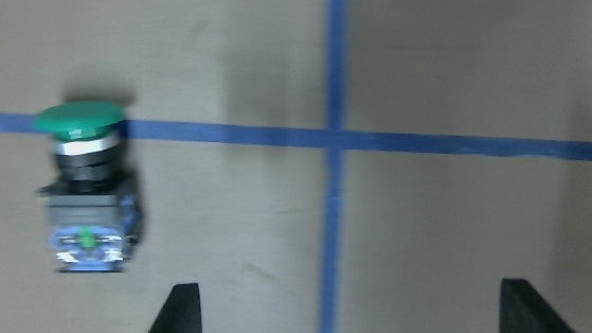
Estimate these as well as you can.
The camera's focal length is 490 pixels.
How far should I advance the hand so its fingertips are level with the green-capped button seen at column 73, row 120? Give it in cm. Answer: roughly 6.2 cm
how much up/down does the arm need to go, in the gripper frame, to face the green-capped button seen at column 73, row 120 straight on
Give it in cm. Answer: up by 4.9 cm
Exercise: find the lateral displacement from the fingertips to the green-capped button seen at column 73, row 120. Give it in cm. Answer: left by 11.7 cm
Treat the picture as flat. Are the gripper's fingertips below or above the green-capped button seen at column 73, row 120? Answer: below
